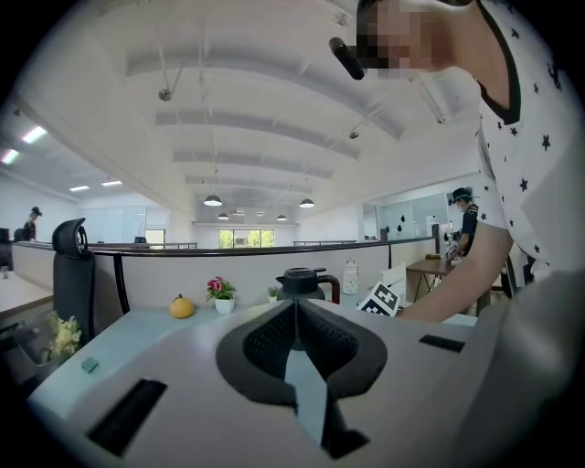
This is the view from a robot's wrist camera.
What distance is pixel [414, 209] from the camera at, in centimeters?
It's about 386.0 centimeters away.

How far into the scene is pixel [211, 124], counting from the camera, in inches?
Approximately 90.7 inches.

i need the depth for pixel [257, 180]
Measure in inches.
About 205.6 inches.

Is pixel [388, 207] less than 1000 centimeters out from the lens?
Yes.

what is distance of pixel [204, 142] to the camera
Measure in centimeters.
Roughly 297.8 centimeters from the viewpoint.

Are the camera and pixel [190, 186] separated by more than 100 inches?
Yes.

